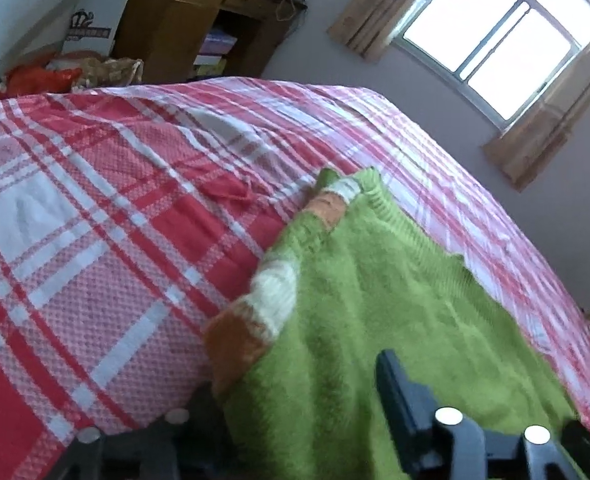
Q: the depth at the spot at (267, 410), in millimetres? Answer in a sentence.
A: The estimated depth of the spot at (267, 410) from the camera is 77 millimetres.
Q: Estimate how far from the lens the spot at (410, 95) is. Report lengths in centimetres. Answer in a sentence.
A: From where the picture was taken, the spot at (410, 95) is about 179.6 centimetres away.
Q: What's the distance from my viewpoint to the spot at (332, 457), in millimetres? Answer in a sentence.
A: Relative to the camera, the spot at (332, 457) sits at a depth of 82 millimetres.
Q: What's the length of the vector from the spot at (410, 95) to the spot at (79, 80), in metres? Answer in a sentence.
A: The distance of the spot at (410, 95) from the spot at (79, 80) is about 1.844 metres.
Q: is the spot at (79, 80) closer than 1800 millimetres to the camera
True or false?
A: true
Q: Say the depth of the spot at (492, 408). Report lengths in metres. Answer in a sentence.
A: The spot at (492, 408) is at a depth of 0.154 metres.
